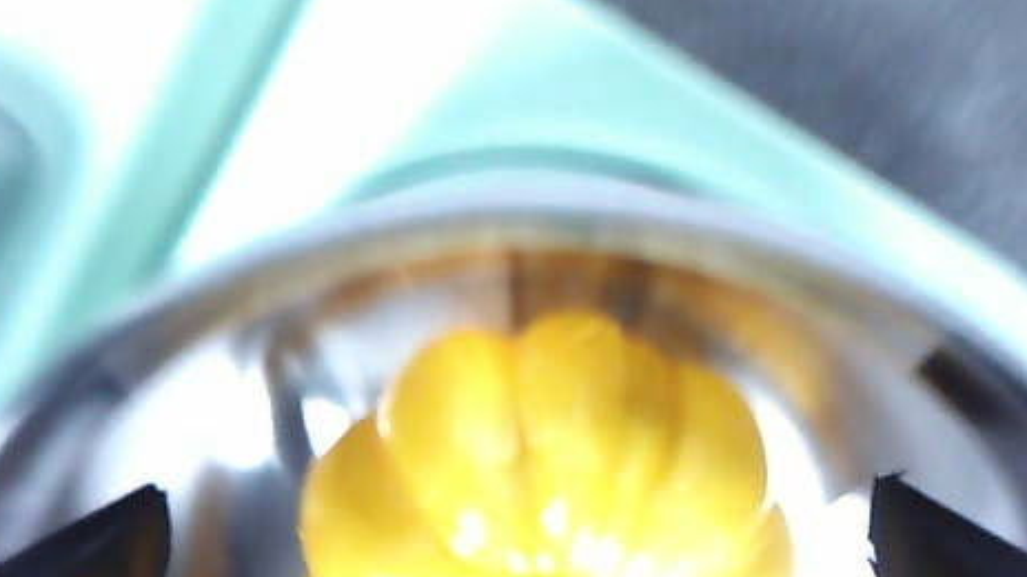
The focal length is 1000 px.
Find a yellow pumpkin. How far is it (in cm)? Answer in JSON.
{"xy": [546, 555], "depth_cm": 13.7}
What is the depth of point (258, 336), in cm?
16.8
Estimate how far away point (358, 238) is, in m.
0.132
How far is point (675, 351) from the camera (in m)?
0.162
